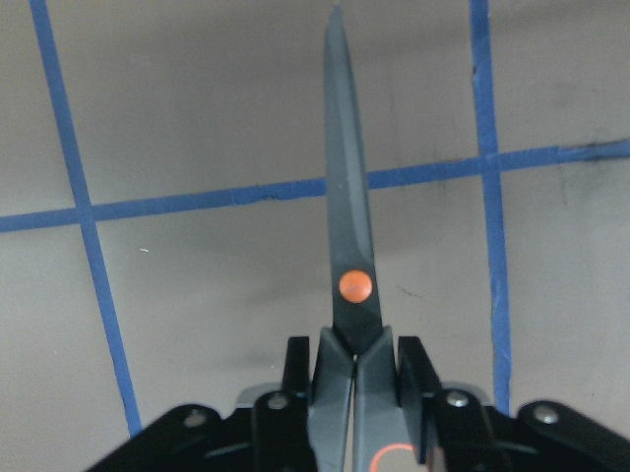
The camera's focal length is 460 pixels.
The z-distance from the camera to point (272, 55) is 0.26 meters.
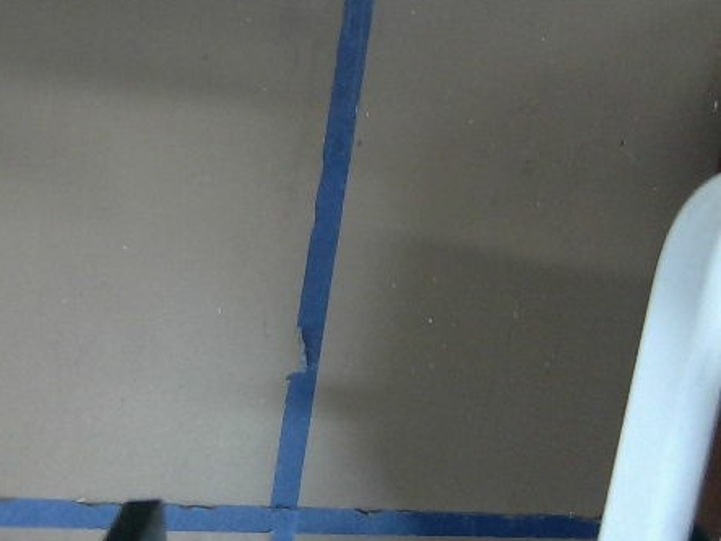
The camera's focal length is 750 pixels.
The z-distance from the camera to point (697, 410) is 0.15 meters.
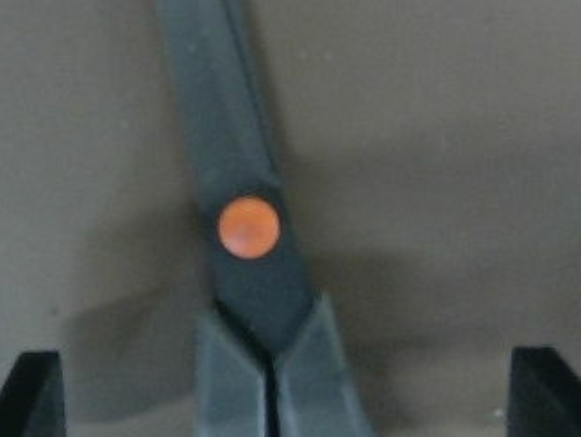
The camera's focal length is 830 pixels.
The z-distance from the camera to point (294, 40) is 0.14 meters.
